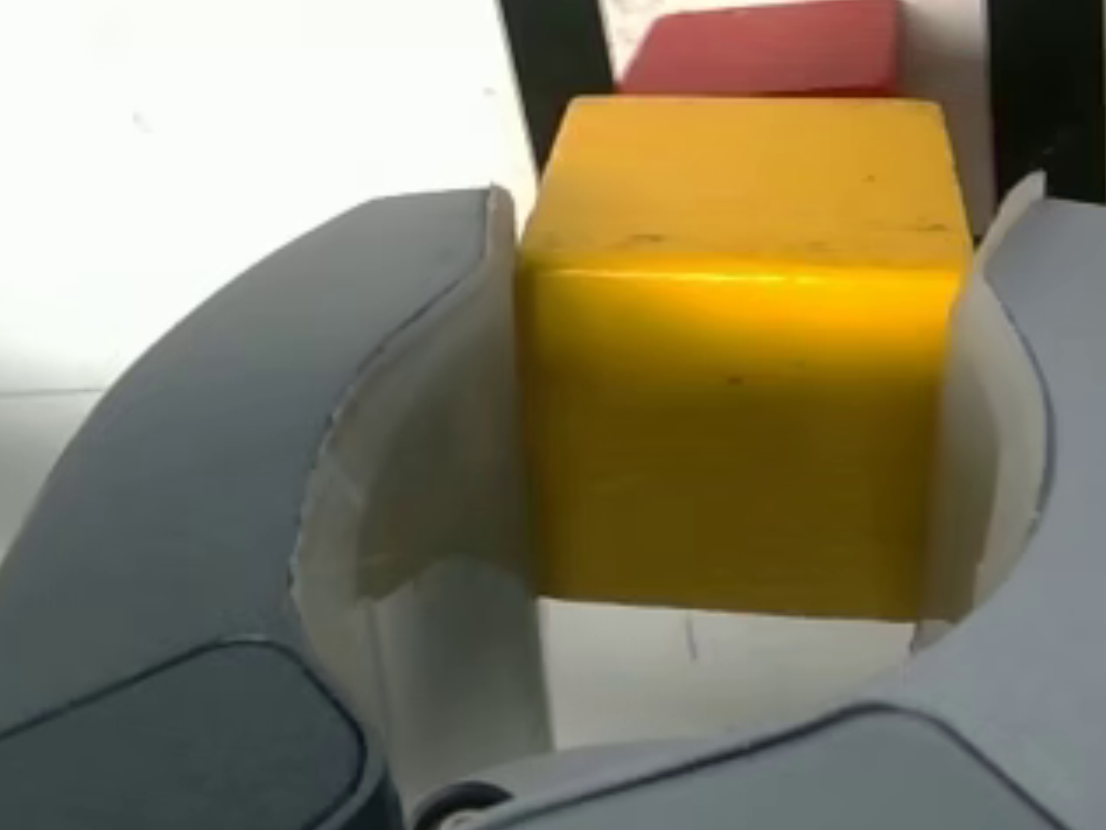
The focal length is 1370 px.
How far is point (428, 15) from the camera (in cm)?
24.1
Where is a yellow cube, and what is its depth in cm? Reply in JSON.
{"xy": [740, 267], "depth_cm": 11.3}
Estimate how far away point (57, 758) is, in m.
0.07
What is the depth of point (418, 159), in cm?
25.6
